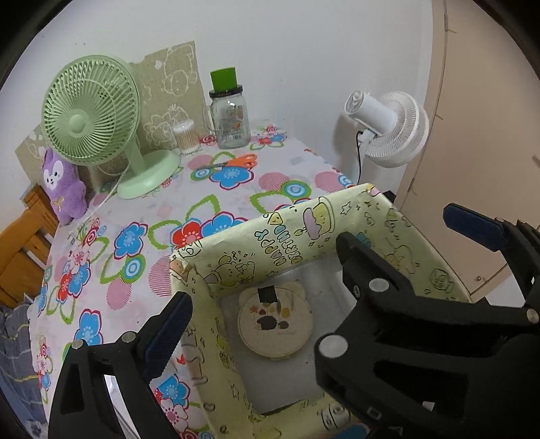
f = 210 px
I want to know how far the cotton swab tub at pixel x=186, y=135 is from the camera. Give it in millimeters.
415 millimeters
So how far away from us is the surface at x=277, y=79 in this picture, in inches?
18.5 inches
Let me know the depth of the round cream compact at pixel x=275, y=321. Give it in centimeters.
18.8 centimeters
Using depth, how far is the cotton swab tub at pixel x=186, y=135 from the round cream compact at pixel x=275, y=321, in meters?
0.440 meters
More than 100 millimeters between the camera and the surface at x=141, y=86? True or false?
true
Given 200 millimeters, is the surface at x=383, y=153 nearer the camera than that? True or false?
false
